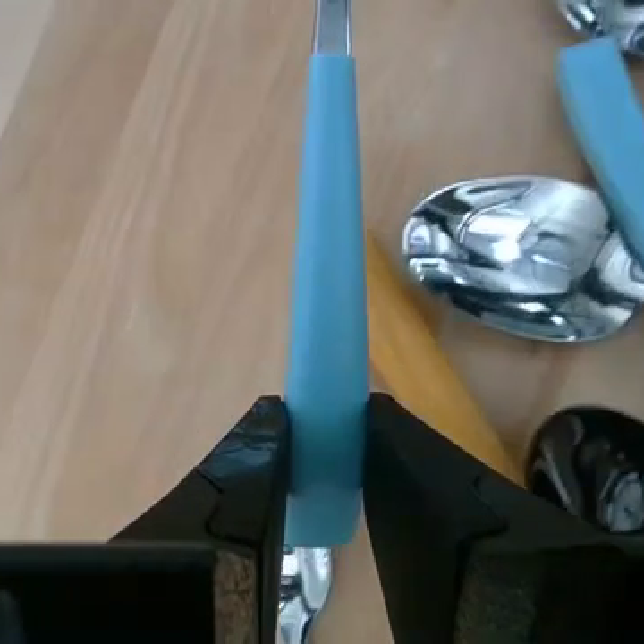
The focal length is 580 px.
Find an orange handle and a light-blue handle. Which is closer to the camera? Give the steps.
Orange handle: pixel (408, 360), depth ≈ 15.1 cm
Light-blue handle: pixel (326, 392), depth ≈ 9.9 cm
Depths: 9.9 < 15.1
Closer to the camera: light-blue handle
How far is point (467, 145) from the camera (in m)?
0.17
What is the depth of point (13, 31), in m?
0.22
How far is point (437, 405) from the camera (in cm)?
14.7
